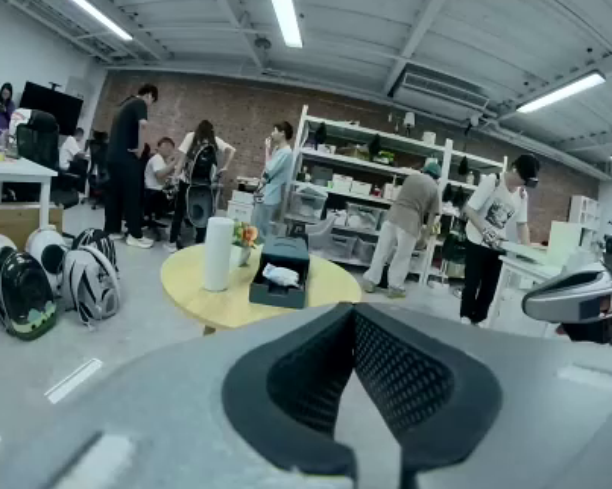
Relative to the camera, is pixel (234, 167) farther off than pixel (304, 22)? Answer yes or no.
Answer:
Yes.
Tell which is farther away: pixel (375, 107) or pixel (389, 233).
Answer:
pixel (375, 107)
How far does the camera sit from pixel (359, 141), in metres? A rough figure will do.
Answer:
3.0
Camera-to-pixel (166, 90) range, in metres? A rough figure will do.
Answer:
3.4
What's the camera depth reading for pixel (444, 277), in metres? A rough figure will do.
Answer:
2.9
